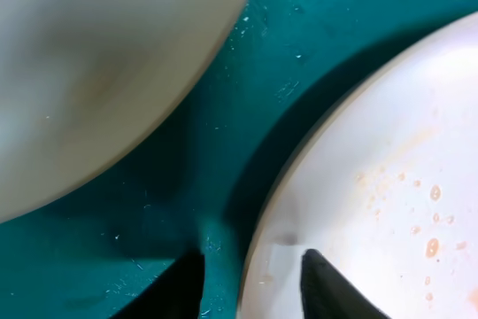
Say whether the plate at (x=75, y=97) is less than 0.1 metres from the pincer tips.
yep

